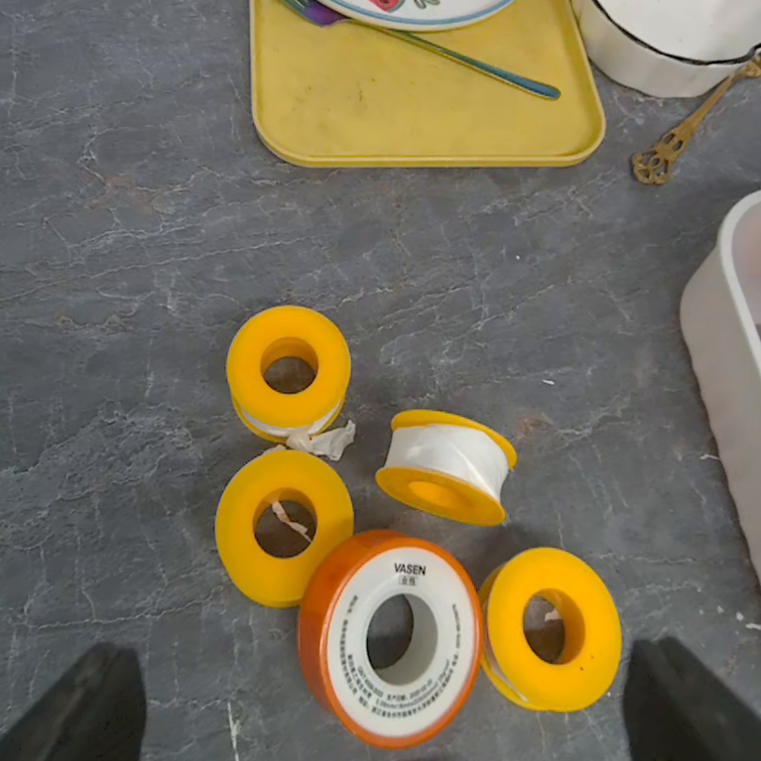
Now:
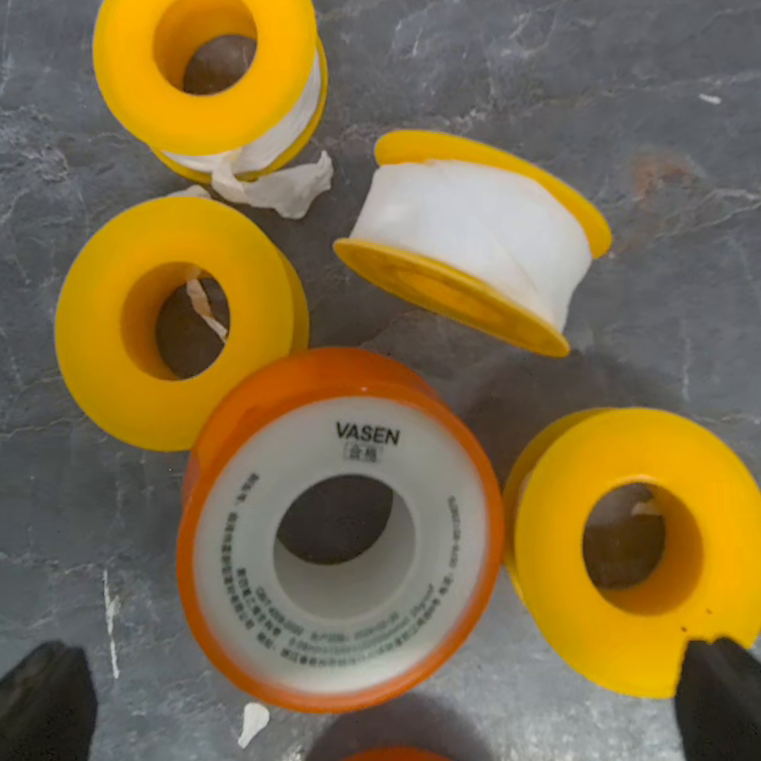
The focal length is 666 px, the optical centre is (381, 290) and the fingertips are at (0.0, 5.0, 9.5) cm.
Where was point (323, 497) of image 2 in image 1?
[384, 613]
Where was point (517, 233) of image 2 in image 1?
[477, 457]
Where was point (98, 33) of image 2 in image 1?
[230, 362]
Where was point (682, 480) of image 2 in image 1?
[569, 586]
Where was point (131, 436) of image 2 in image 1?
[262, 596]
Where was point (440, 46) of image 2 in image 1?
[406, 359]
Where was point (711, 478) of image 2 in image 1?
[583, 584]
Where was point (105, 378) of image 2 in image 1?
[246, 560]
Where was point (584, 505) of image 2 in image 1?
[522, 605]
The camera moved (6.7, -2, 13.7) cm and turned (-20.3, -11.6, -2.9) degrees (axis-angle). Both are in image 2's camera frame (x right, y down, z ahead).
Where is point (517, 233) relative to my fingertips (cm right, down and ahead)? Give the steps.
Match in image 1: (477, 457)
Lens distortion: small
Corrected for the turn = (477, 457) rotated by (20.3, 11.6, 2.9) degrees = (615, 227)
Parallax in x = 615 − 517 = 98 px
Pixels from centre = 615 − 381 = 234 px
Depth = (focal length × move right − pixels from centre × move ahead) ÷ parallax = (666 × 6.7 − 234 × 13.7) ÷ 98 = (4462.2 − 3205.8) ÷ 98 = 1256.4 ÷ 98 = 12.8 cm
Right of the camera = (x − centre x) × depth ÷ focal length = (517 − 381) × 12.8 ÷ 666 = 2.6 cm
Down from the camera = (y − centre y) × depth ÷ focal length = (233 − 290) × 12.8 ÷ 666 = -1.1 cm
From the fingertips = (right, down, depth) − fingertips = (2.6, -1.1, 12.8) − (0.0, 5.0, 9.5) = (2.6, -6.1, 3.3) cm
Would the fingertips close on that exact spot? no
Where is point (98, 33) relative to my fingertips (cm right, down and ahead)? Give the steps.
Match in image 1: (230, 362)
Lens distortion: small
Corrected for the turn = (230, 362) rotated by (20.3, 11.6, 2.9) degrees = (369, 118)
Parallax in x = 369 − 98 = 271 px
Pixels from centre = 369 − 381 = -12 px
Depth = (focal length × move right − pixels from centre × move ahead) ÷ parallax = (666 × 6.7 − (-12) × 13.7) ÷ 271 = (4462.2 − (-164.4)) ÷ 271 = 4626.6 ÷ 271 = 17.1 cm
Right of the camera ≈ -7.2 cm
Down from the camera ≈ -6.2 cm
From the fingertips = (right, down, depth) − fingertips = (-7.2, -6.2, 17.1) − (0.0, 5.0, 9.5) = (-7.2, -11.2, 7.6) cm
Would the fingertips close on that exact spot? no
